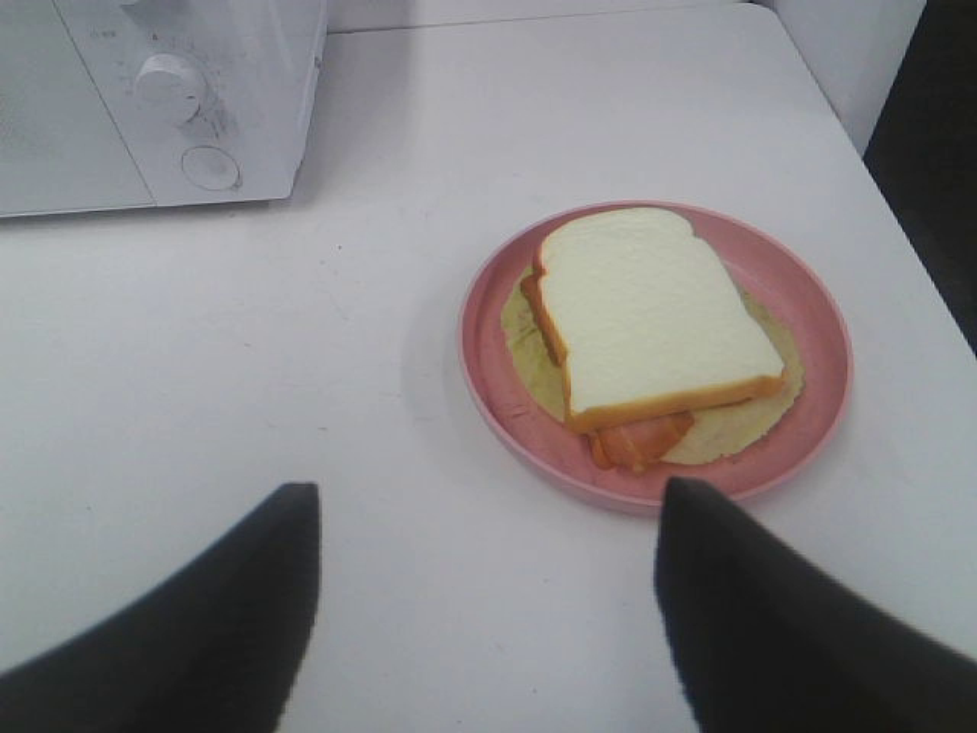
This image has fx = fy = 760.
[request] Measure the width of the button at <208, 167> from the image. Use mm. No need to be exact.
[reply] roughly 36 mm
